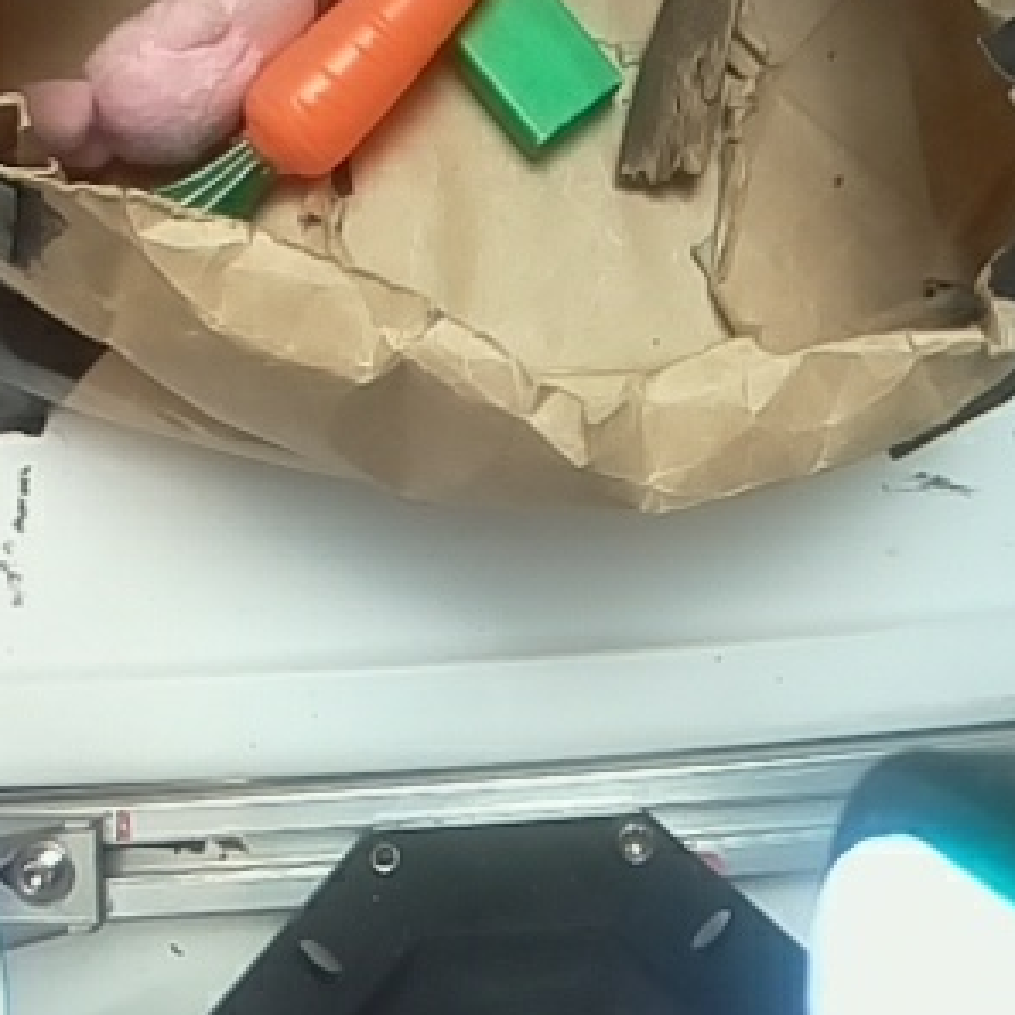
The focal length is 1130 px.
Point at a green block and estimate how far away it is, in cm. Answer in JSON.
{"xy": [538, 66], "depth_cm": 28.7}
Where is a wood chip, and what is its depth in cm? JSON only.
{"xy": [688, 66], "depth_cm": 28.3}
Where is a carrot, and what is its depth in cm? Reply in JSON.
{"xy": [394, 29], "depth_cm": 27.5}
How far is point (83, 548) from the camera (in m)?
0.286
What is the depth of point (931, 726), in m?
0.280
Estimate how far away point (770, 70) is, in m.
0.295
